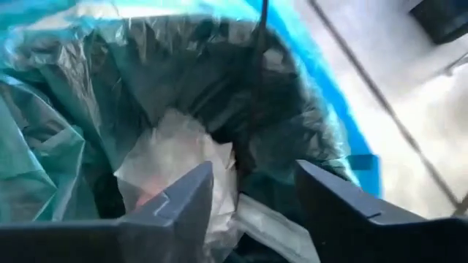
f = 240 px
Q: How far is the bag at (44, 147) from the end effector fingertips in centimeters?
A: 9.5 cm
